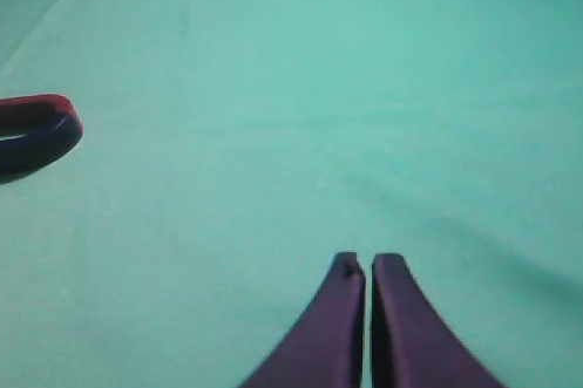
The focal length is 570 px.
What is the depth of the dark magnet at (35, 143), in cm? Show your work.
Actual size: about 4.9 cm
Endpoints: (31, 96), (38, 170)
Size in the image = sqrt((38 - 31)^2 + (170 - 96)^2) = 74 px
Distance = focal length * actual size / size in the image = 570 * 4.9 / 74 = 37.7 cm
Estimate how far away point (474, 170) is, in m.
0.322
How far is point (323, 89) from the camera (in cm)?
39.4
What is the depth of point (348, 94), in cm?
38.7
